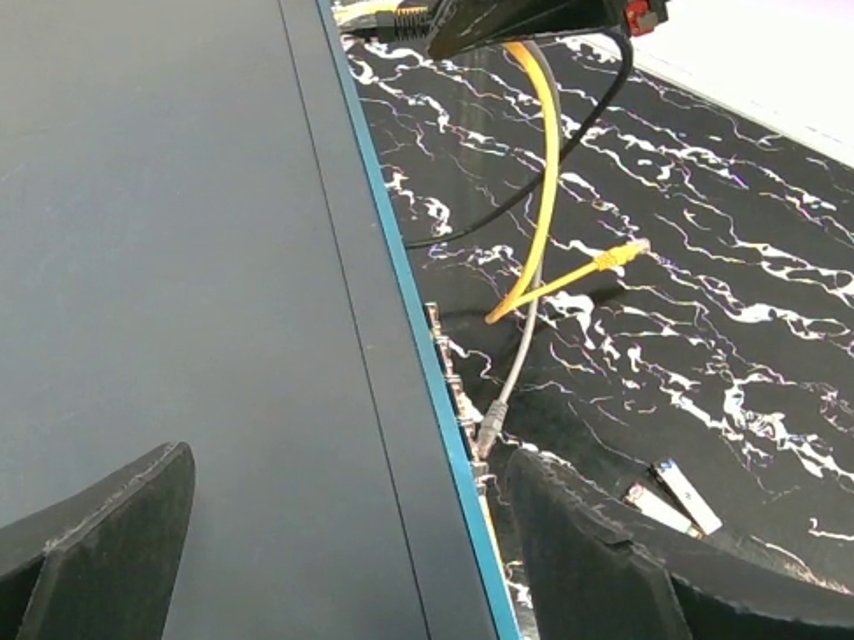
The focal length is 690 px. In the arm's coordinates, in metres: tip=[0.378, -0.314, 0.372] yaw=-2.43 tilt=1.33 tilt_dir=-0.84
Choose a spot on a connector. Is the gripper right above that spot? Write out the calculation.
Connector: at (490, 430)
Going straight down, the gripper lands at: (363, 506)
Error right in the picture ≈ 0.067 m
Error up in the picture ≈ 0.150 m
Picture right, in the arm's axes = (cos(yaw), sin(yaw)) = (cos(-2.43), sin(-2.43)) = (-0.757, -0.653)
Picture up, in the arm's axes = (-sin(yaw), cos(yaw)) = (0.653, -0.757)
Move = error right * picture right + error up * picture up = 0.067 * (-0.757, -0.653) + 0.150 * (0.653, -0.757) = (0.047, -0.157) m
Goal = tip + move = (0.378, -0.314) + (0.047, -0.157) = (0.425, -0.471) m
Distance to move = sqrt(0.047^2 + (-0.157)^2) = 0.164 m
Lined up (within 0.02 m)? 0.164 >= 0.02, so no
